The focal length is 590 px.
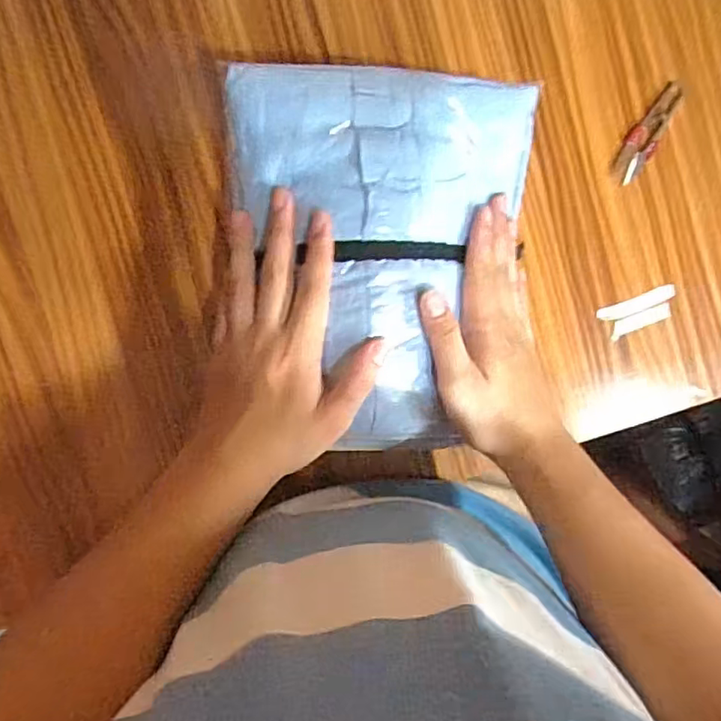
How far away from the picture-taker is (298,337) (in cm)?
38.9

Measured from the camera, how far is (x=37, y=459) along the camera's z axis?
450mm

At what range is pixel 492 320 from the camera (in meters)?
0.403

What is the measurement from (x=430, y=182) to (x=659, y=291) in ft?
0.872

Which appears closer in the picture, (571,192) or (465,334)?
(465,334)

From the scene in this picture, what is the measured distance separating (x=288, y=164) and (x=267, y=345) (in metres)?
0.118

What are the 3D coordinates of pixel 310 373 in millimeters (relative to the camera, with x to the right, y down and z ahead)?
(-33, 9, 388)

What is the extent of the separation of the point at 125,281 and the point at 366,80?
234 millimetres

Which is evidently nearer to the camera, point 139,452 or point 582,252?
point 139,452

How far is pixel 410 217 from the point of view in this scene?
0.395 metres

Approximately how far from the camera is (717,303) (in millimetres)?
542

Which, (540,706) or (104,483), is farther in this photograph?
(104,483)

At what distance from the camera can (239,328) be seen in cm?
40.6

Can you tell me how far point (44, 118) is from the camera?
444 mm

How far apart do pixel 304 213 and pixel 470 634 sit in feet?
0.882

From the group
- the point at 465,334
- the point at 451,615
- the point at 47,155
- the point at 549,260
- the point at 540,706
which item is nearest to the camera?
the point at 540,706

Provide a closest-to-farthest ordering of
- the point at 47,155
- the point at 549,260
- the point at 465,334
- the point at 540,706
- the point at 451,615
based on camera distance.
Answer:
the point at 540,706 < the point at 451,615 < the point at 465,334 < the point at 47,155 < the point at 549,260

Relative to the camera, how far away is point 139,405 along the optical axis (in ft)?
1.519

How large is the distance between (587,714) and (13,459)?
42.1cm

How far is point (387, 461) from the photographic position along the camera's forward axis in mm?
491

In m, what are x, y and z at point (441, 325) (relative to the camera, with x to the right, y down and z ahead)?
(0.053, -0.023, 0.389)

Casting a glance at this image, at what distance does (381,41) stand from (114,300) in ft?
0.987

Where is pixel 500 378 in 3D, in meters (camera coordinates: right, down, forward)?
(0.092, 0.012, 0.388)
